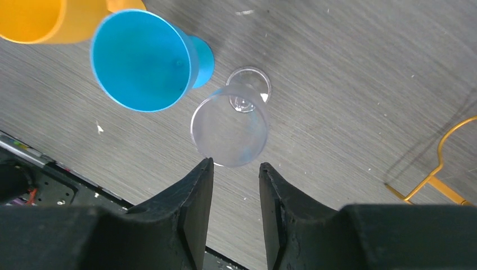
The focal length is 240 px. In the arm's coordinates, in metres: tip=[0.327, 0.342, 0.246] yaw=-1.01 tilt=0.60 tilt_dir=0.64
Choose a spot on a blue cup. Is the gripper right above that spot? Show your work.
Blue cup: pixel (153, 61)
Where the gripper would land: (236, 153)
Error right in the image ~ -0.107 m
Error up in the image ~ 0.063 m
Image right, in the arm's axes = (cos(yaw), sin(yaw)) = (cos(-1.01), sin(-1.01)) = (0.532, -0.847)
Image up, in the arm's axes = (-sin(yaw), cos(yaw)) = (0.847, 0.532)
Move = error right * image right + error up * image up = -0.107 * (0.532, -0.847) + 0.063 * (0.847, 0.532) = (-0.004, 0.124) m
New position = tip + move = (0.327, 0.342) + (-0.004, 0.124) = (0.323, 0.466) m
Length of the move = sqrt((-0.004)**2 + 0.124**2) = 0.124 m
Lined up (within 0.02 m)? 0.124 >= 0.02, so no
